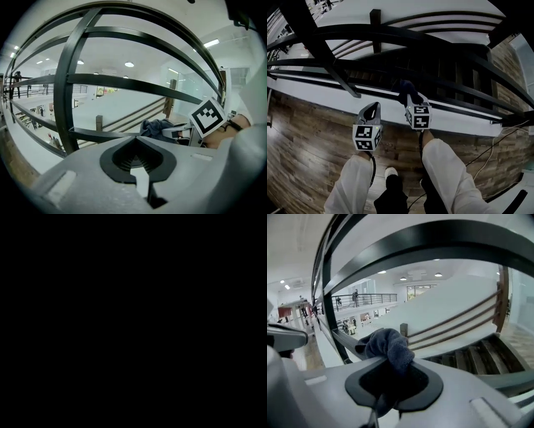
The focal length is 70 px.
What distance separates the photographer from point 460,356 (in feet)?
3.507

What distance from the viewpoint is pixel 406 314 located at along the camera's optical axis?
5.595 ft

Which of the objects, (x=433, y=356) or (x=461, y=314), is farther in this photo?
(x=433, y=356)

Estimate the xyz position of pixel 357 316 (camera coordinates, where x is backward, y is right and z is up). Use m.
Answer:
(-4.347, -2.754, 0.300)

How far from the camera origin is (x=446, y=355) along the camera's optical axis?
132.3cm

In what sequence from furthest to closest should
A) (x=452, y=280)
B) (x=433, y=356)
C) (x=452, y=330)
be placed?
(x=433, y=356) → (x=452, y=330) → (x=452, y=280)

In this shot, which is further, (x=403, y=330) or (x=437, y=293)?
(x=403, y=330)

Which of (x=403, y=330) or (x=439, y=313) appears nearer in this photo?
(x=439, y=313)

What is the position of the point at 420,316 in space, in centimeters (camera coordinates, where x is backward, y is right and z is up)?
(-155.5, 42.2, 8.8)

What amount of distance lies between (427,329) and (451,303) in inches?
27.00

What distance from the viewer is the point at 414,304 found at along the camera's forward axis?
1562 millimetres

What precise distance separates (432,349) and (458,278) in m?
1.495

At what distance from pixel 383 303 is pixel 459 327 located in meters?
5.876

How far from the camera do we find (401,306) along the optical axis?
1715 mm

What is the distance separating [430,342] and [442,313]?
66.3 cm

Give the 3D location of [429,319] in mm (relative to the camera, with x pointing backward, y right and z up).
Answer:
(-1479, 588, 25)

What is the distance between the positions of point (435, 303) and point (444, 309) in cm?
18.7

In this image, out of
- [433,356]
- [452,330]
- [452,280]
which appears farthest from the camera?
[433,356]

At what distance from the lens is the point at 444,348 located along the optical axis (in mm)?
1409

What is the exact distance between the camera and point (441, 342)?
4.665 ft

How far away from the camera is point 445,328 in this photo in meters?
1.343

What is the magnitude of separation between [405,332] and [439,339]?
758 millimetres

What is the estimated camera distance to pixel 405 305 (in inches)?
65.35
